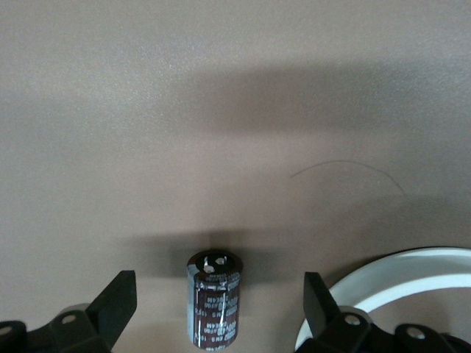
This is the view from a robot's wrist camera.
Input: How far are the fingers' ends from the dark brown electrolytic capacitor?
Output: 0.8 inches
